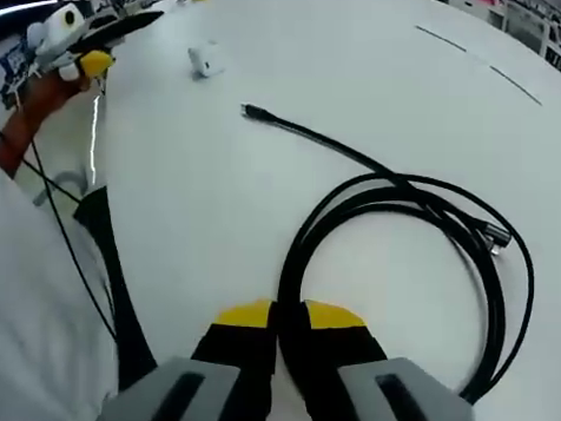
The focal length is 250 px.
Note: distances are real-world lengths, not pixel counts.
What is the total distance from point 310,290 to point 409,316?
0.196 feet

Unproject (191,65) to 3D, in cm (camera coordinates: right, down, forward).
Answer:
(-13.1, -20.7, 29.9)

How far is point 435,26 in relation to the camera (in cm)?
36.4

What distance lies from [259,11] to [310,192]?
0.527 m

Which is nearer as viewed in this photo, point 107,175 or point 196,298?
point 196,298

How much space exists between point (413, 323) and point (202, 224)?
146 mm

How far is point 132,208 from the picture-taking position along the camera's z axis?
0.578 feet

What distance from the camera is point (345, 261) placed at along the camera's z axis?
0.460 feet

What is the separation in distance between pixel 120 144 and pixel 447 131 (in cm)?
33.1

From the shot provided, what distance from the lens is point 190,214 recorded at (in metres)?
0.168

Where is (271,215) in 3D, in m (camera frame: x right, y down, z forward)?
(-0.006, 0.003, 0.161)

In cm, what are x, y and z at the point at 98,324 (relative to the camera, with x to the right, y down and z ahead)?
(-21.7, 14.0, 21.4)

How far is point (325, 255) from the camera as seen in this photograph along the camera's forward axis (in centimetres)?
14.4

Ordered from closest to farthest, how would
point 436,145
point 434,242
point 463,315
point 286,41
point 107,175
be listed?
point 463,315
point 434,242
point 436,145
point 107,175
point 286,41

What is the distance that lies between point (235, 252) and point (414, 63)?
0.324 metres

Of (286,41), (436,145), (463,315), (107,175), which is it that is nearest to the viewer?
(463,315)

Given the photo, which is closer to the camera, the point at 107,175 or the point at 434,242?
the point at 434,242

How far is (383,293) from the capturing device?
0.418 ft

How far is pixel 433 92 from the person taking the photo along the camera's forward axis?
0.220 metres

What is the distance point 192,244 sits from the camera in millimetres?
155

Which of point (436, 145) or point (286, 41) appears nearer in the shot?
point (436, 145)

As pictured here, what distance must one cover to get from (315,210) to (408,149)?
0.320ft

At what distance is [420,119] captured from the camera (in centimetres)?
19.6
